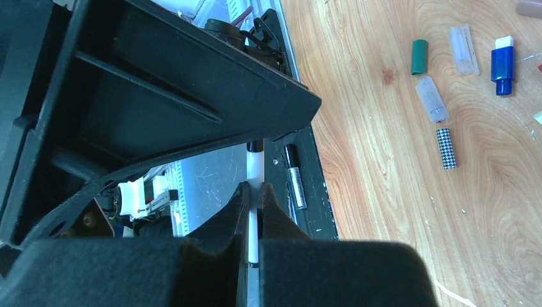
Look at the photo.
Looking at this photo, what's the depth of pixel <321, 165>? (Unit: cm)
35.1
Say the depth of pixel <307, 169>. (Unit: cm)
37.1
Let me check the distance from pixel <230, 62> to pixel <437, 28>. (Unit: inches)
9.3
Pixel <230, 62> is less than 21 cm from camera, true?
yes
